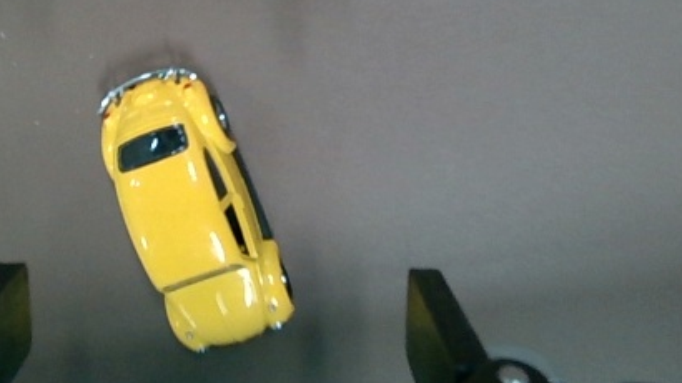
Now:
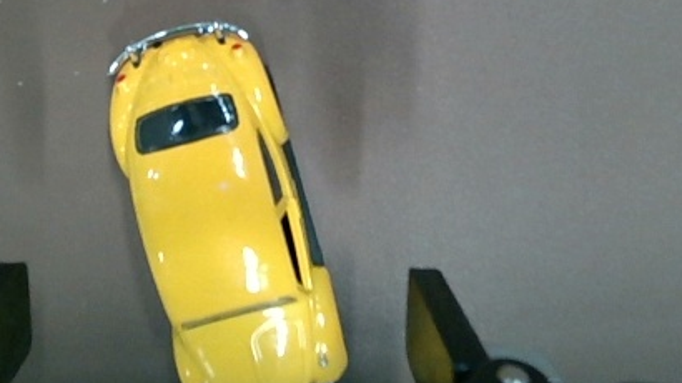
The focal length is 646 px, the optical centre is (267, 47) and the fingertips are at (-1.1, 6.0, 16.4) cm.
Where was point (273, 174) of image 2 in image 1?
[218, 178]
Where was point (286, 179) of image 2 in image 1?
[231, 179]
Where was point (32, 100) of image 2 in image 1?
[46, 134]
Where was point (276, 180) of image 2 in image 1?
[221, 182]
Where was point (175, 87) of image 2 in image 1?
[144, 121]
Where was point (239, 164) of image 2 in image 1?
[192, 173]
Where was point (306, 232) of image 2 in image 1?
[253, 215]
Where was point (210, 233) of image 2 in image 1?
[175, 224]
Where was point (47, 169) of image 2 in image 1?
[58, 181]
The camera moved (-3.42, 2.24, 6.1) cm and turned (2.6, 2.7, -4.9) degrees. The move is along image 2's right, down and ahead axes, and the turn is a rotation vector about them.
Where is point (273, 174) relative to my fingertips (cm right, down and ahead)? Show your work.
Match in image 1: (218, 178)
Lens distortion: small
With the camera's turn undone = (218, 178) rotated by (-2.6, -2.7, 4.9) degrees = (174, 203)
Disparity in x = 174 - 273 = -99 px
Pixels from centre = 174 - 267 = -93 px
Depth = (focal length · move right - pixels from centre · move ahead) / disparity = (646 · (-3.42) - (-93) · 6.1) / (-99) = (-2209.32 - (-567.3)) / (-99) = -1642.02 / (-99) = 16.6 cm
Right of the camera = (x - centre x) · depth / focal length = (273 - 267) · 16.6 / 646 = 0.2 cm
Down from the camera = (y - centre y) · depth / focal length = (174 - 47) · 16.6 / 646 = 3.3 cm
Offset = (right, down, depth) - fingertips = (0.2, 3.3, 16.6) - (-1.1, 6.0, 16.4) = (1.3, -2.7, 0.2) cm
Between the fingers? no
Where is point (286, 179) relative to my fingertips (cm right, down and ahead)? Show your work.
Match in image 1: (231, 179)
Lens distortion: small
With the camera's turn undone = (231, 179) rotated by (-2.6, -2.7, 4.9) degrees = (187, 205)
Disparity in x = 187 - 286 = -99 px
Pixels from centre = 187 - 267 = -80 px
Depth = (focal length · move right - pixels from centre · move ahead) / disparity = (646 · (-3.42) - (-80) · 6.1) / (-99) = (-2209.32 - (-488)) / (-99) = -1721.32 / (-99) = 17.4 cm
Right of the camera = (x - centre x) · depth / focal length = (286 - 267) · 17.4 / 646 = 0.5 cm
Down from the camera = (y - centre y) · depth / focal length = (179 - 47) · 17.4 / 646 = 3.6 cm
Offset = (right, down, depth) - fingertips = (0.5, 3.6, 17.4) - (-1.1, 6.0, 16.4) = (1.6, -2.4, 1.0) cm
Between the fingers? no
